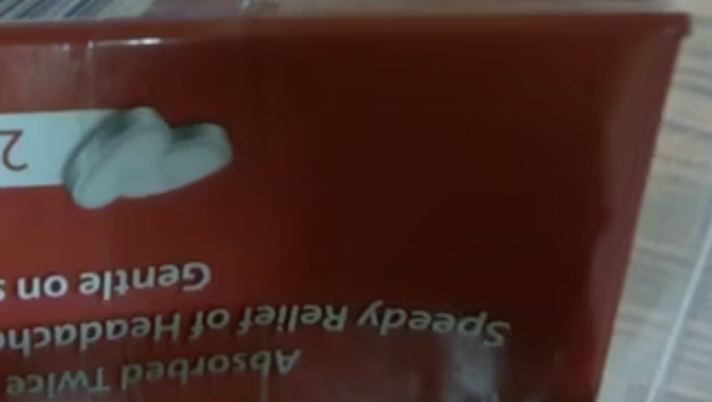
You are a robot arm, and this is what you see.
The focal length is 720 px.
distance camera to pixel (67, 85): 4.9 centimetres
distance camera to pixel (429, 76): 5.3 centimetres
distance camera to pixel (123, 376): 6.3 centimetres
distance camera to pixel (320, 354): 6.4 centimetres
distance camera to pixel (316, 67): 5.1 centimetres
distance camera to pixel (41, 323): 5.9 centimetres
